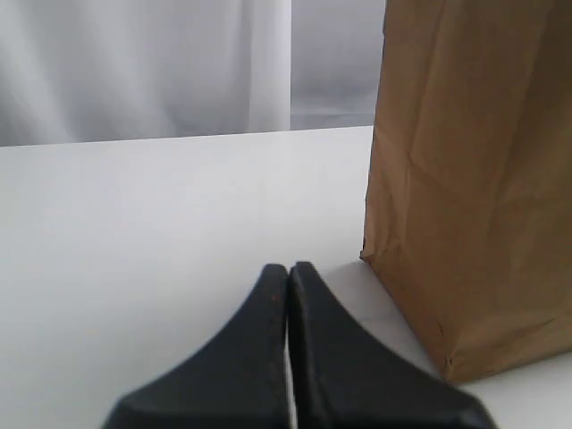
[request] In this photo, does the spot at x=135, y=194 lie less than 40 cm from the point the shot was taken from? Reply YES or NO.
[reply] NO
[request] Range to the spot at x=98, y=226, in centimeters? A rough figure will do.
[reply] About 46 cm.
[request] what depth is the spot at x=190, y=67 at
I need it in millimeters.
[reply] The camera is 645 mm from the spot at x=190, y=67.
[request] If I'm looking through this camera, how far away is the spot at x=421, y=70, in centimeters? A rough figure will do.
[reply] 26 cm or so.
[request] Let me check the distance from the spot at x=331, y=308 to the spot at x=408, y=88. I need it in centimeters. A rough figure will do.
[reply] Best guess: 22 cm.
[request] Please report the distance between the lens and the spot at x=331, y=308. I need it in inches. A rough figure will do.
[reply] Estimated at 4 in.
